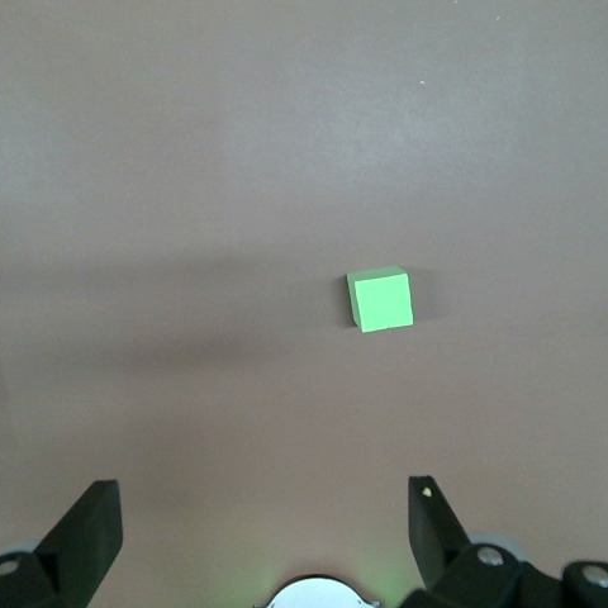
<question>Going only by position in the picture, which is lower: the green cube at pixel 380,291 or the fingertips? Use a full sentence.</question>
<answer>In the picture, the fingertips appear lower than the green cube at pixel 380,291.</answer>
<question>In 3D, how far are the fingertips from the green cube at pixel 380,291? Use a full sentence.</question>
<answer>The Euclidean distance from the gripper fingertips to the green cube at pixel 380,291 is 0.398 m.</answer>
